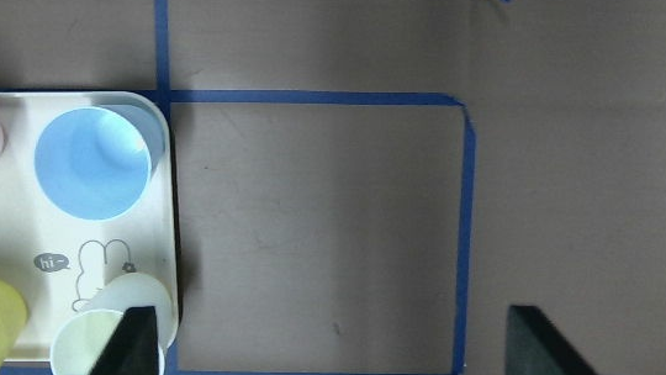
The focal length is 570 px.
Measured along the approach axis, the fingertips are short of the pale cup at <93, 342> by 26.0 cm.
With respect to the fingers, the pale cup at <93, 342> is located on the left.
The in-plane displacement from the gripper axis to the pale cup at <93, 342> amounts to 16.7 cm left and 14.9 cm down.
